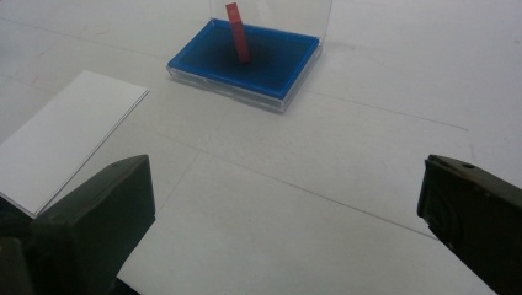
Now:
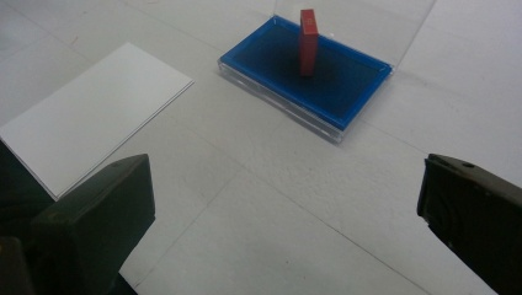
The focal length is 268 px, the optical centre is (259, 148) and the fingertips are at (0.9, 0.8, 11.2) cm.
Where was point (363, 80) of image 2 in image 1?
[296, 55]
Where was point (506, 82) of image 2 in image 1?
[419, 32]
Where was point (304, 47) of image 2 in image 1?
[235, 36]
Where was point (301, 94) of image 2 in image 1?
[243, 78]
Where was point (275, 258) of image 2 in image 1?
[239, 219]
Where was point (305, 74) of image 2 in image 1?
[244, 60]
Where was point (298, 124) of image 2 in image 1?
[245, 105]
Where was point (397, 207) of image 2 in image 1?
[340, 153]
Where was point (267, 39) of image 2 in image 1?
[208, 40]
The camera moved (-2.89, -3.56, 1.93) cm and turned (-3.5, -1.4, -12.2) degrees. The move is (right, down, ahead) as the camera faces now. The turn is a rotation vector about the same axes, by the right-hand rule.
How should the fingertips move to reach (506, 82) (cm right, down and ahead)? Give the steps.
Same point in image 1: (419, 32)
Lens distortion: small
With the camera's turn undone = (419, 32) rotated by (3.5, 1.4, 12.2) degrees = (456, 49)
Parallax in x = 456 - 506 = -50 px
Pixels from centre = 456 - 259 = 197 px
Depth = (focal length · move right - pixels from centre · move ahead) / parallax = (268 · (-2.89) - 197 · 1.93) / (-50) = (-774.52 - 380.21) / (-50) = -1154.73 / (-50) = 23.1 cm
Right of the camera ≈ 21.5 cm
Down from the camera ≈ -5.7 cm
Offset = (right, down, depth) - fingertips = (21.5, -5.7, 23.1) - (0.9, 0.8, 11.2) = (20.6, -6.5, 11.9) cm
If I closed now, would that point be between the fingertips? no
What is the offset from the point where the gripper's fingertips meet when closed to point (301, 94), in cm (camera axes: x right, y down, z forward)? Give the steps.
Same point in image 1: (243, 78)
Lens distortion: small
With the camera's turn undone = (243, 78) rotated by (3.5, 1.4, 12.2) degrees = (266, 59)
Parallax in x = 266 - 301 = -35 px
Pixels from centre = 266 - 259 = 7 px
Depth = (focal length · move right - pixels from centre · move ahead) / parallax = (268 · (-2.89) - 7 · 1.93) / (-35) = (-774.52 - 13.51) / (-35) = -788.03 / (-35) = 22.5 cm
Right of the camera = (x - centre x) · depth / focal length = (301 - 259) · 22.5 / 268 = 3.5 cm
Down from the camera = (y - centre y) · depth / focal length = (94 - 148) · 22.5 / 268 = -4.5 cm
Offset = (right, down, depth) - fingertips = (3.5, -4.5, 22.5) - (0.9, 0.8, 11.2) = (2.6, -5.3, 11.3) cm
If I closed now, would that point be between the fingertips? no
